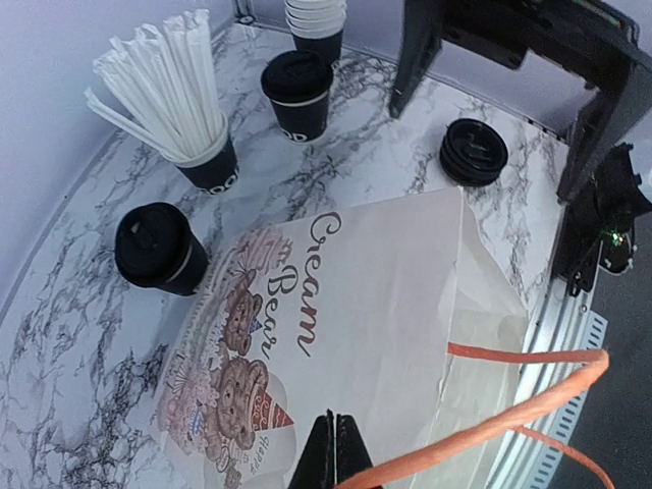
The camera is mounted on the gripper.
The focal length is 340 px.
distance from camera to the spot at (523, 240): 41.1 centimetres.
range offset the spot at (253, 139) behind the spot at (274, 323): 28.1 centimetres.
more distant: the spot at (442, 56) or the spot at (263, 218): The spot at (442, 56).
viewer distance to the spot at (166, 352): 38.1 centimetres.
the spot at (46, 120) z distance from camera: 38.5 centimetres.
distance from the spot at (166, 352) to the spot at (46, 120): 41.3 centimetres.
